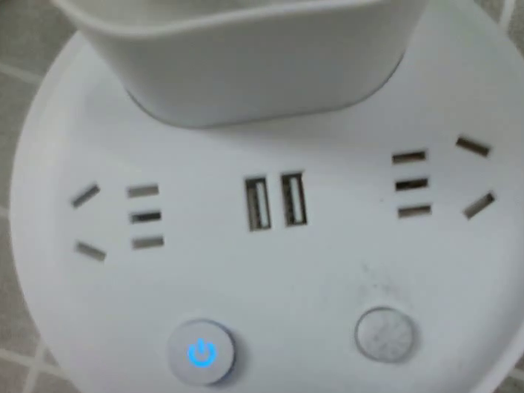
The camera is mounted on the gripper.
From the image, the width of the power button at [199, 339] is estimated at 1.5 centimetres.
